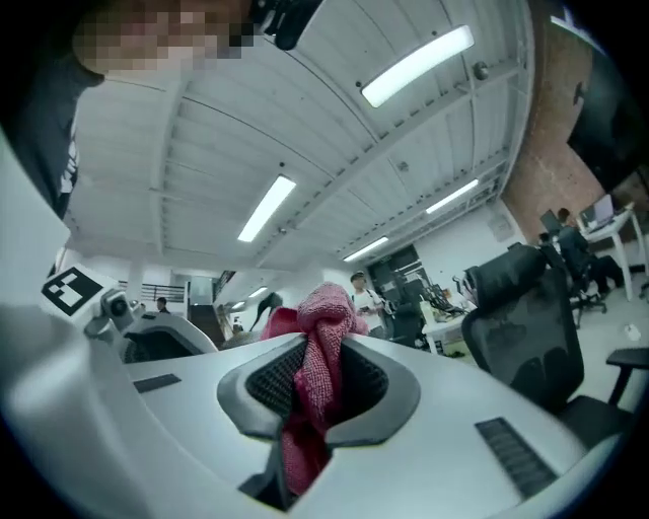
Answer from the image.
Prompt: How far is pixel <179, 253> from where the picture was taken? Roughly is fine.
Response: 252 cm.

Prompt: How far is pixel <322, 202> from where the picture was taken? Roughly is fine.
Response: 219 cm.

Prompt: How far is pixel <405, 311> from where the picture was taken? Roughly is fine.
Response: 203 cm.

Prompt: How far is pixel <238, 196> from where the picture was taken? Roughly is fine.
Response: 193 cm.

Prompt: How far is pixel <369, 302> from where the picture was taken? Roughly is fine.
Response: 229 cm.

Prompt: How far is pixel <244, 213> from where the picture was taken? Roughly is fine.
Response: 224 cm.

